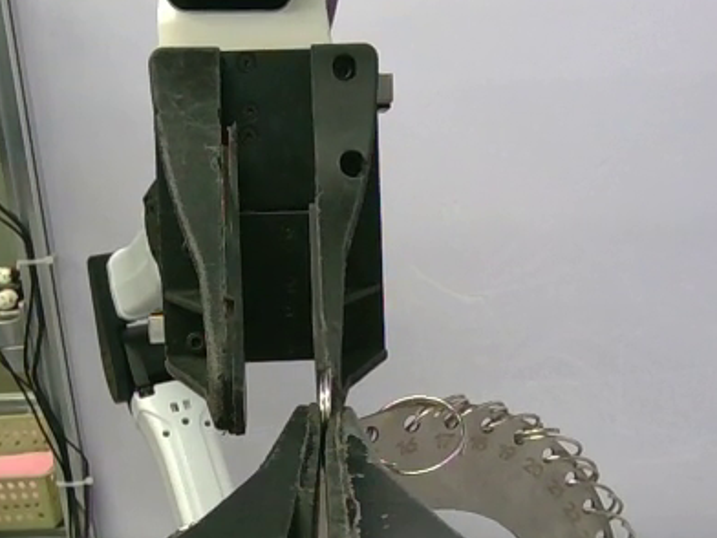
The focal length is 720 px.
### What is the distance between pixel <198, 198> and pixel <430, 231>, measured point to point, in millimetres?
569

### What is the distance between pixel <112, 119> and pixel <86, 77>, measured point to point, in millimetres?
47

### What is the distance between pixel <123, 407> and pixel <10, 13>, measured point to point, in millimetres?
423

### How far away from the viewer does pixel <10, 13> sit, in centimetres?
71.2

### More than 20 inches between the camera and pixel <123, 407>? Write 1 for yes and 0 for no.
1

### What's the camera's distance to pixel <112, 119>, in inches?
28.9

